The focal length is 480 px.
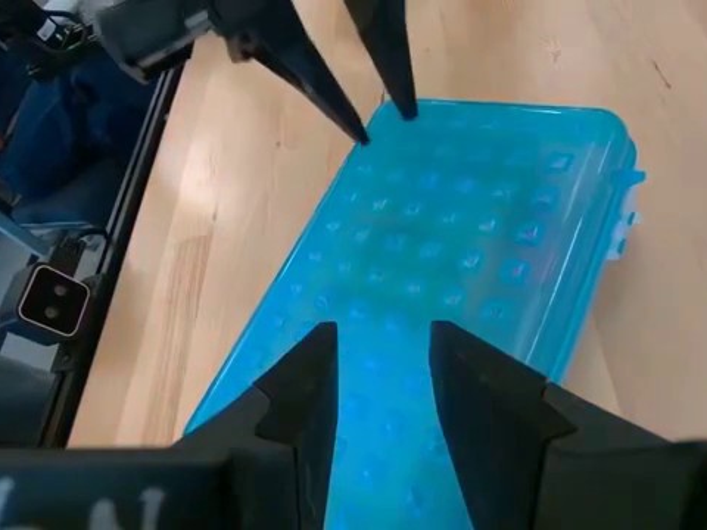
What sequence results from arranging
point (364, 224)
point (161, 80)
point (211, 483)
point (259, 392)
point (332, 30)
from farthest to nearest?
point (161, 80), point (332, 30), point (364, 224), point (259, 392), point (211, 483)

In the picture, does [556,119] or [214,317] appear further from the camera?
[214,317]

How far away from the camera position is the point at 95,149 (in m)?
1.135

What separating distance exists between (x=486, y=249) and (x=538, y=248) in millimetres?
18

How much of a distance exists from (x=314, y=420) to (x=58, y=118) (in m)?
1.236

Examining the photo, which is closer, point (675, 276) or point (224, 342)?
point (675, 276)

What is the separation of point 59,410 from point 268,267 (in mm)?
178

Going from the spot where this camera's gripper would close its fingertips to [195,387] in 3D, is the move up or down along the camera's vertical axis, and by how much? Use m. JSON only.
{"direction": "down", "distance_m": 0.056}

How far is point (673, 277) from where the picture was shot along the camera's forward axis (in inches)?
8.22

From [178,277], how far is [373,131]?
0.628 ft

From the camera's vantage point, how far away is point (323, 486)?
3.06 inches

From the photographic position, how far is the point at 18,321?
12.36 inches

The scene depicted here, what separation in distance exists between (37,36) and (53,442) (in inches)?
21.41

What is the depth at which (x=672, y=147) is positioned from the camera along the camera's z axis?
24.0 cm

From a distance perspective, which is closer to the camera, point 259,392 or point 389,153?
point 259,392

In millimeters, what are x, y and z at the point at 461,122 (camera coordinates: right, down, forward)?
(49, -65, 217)

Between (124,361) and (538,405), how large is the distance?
12.63 inches

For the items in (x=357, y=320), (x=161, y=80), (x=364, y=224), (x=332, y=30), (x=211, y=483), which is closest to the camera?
(x=211, y=483)

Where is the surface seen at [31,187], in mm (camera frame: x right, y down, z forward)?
(-796, -191, 1159)

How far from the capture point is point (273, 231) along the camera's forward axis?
1.079ft

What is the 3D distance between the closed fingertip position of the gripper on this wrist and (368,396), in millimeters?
64

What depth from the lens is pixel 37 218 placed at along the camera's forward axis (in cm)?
117.7

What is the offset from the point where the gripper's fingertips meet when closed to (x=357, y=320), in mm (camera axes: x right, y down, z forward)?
(-8, 2, 76)

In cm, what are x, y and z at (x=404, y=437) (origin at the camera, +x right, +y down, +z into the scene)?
(1.7, 5.7, 15.6)

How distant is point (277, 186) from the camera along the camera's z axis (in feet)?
1.152

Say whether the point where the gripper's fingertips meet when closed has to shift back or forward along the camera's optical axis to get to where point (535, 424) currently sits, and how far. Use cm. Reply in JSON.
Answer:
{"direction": "back", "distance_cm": 4.5}

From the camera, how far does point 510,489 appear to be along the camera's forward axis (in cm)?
7.2
